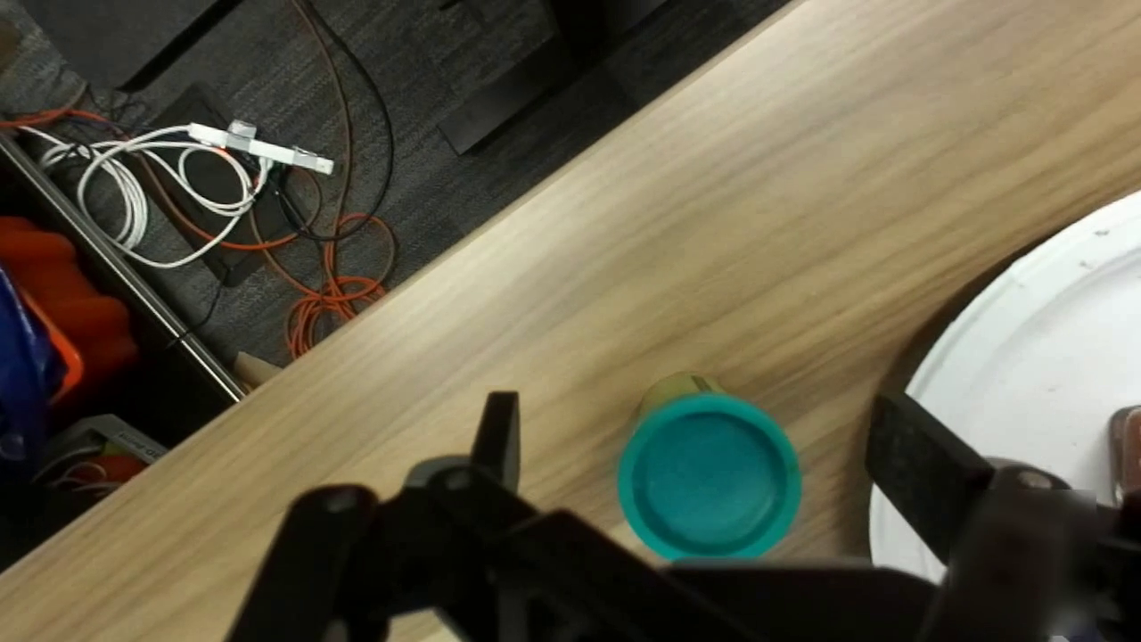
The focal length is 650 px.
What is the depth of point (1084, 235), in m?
0.19
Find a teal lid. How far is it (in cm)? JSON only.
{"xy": [707, 469], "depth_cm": 18.6}
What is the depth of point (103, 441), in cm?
123.2
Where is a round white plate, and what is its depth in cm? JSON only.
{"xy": [1028, 375], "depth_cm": 22.0}
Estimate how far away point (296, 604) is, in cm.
8.6
